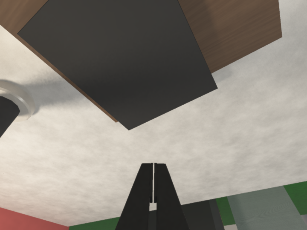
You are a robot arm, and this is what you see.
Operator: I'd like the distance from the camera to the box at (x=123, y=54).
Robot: Roughly 0.236 meters from the viewpoint.
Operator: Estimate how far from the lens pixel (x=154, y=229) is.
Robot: Maybe 1.508 meters.
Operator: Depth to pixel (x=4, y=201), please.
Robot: The camera is 0.687 meters from pixel (x=4, y=201).
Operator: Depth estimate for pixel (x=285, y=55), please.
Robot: Looks like 0.276 meters.
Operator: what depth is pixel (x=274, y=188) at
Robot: 2.054 meters from the camera.
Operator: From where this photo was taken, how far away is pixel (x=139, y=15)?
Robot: 0.203 meters, roughly.
